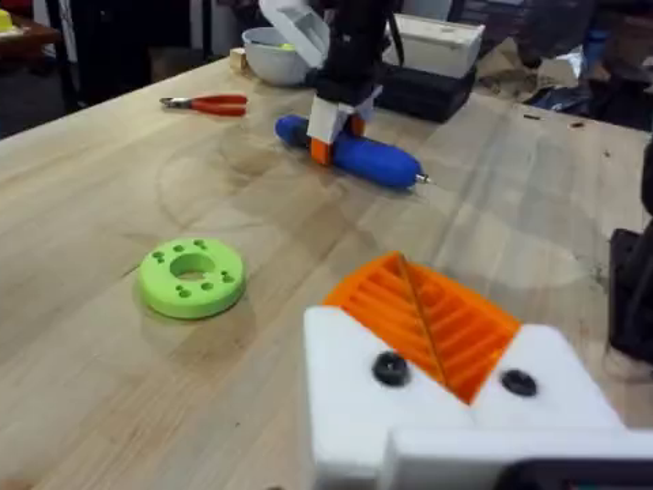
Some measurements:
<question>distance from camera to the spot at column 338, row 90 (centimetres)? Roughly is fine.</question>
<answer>56</answer>
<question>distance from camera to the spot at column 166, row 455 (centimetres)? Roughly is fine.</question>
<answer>29</answer>
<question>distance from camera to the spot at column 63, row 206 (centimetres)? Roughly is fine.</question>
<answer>50</answer>
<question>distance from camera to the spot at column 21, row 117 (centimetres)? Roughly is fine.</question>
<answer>276</answer>
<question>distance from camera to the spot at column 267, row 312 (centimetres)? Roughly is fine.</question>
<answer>41</answer>
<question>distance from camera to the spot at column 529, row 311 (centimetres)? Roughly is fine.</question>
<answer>45</answer>
